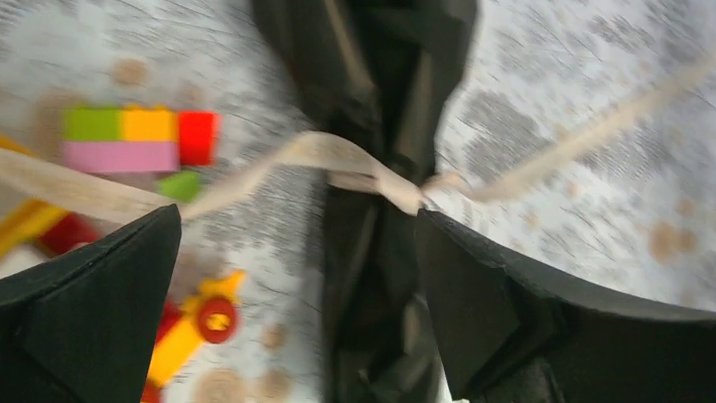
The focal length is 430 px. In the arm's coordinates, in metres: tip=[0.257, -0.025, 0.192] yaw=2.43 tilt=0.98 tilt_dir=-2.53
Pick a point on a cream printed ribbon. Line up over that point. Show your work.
Cream printed ribbon: pixel (89, 195)
Spot straight below the gripper: (226, 208)
Error right in the picture ≈ -0.081 m
Error up in the picture ≈ 0.008 m
Picture right, in the arm's axes = (cos(yaw), sin(yaw)) = (cos(2.43), sin(2.43)) = (-0.757, 0.653)
Picture up, in the arm's axes = (-sin(yaw), cos(yaw)) = (-0.653, -0.757)
Move = error right × picture right + error up × picture up = -0.081 × (-0.757, 0.653) + 0.008 × (-0.653, -0.757) = (0.056, -0.059) m
New position = tip + move = (0.257, -0.025) + (0.056, -0.059) = (0.313, -0.084) m
Distance to move = √(0.056² + (-0.059)²) = 0.081 m
Lined up before the move (within 0.02 m)? 0.081 ≥ 0.02, so no
